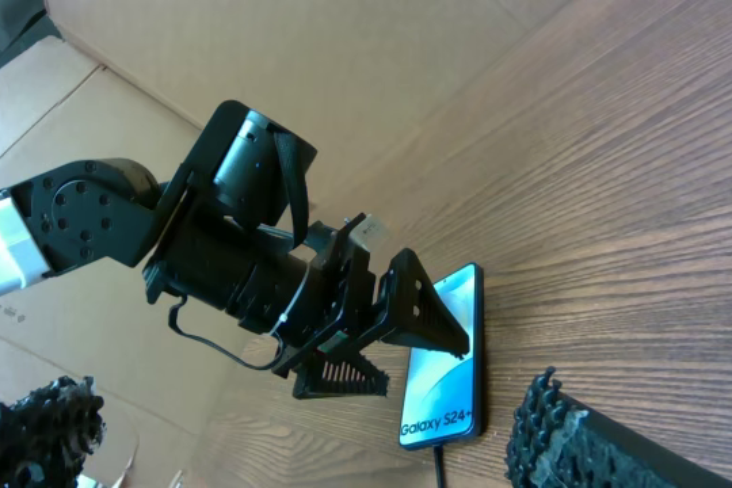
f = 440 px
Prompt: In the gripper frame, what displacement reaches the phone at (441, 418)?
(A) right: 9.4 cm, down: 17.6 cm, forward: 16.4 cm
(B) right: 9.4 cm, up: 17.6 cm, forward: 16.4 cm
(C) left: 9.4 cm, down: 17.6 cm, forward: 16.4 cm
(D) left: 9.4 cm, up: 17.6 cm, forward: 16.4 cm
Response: A

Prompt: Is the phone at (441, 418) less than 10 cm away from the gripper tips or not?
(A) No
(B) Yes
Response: A

